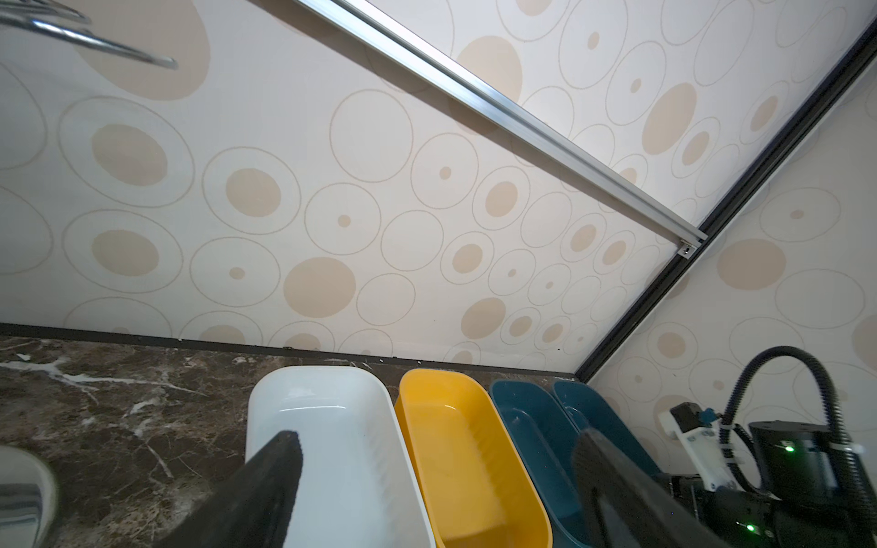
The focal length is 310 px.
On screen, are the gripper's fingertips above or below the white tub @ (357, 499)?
In the image, the gripper's fingertips are above the white tub @ (357, 499).
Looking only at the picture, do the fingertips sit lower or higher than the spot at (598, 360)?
In the picture, the fingertips appear lower than the spot at (598, 360).
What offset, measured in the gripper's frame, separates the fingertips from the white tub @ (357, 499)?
In the tool frame, the white tub is offset from the fingertips by 8.6 cm left, 27.4 cm down and 13.5 cm forward.
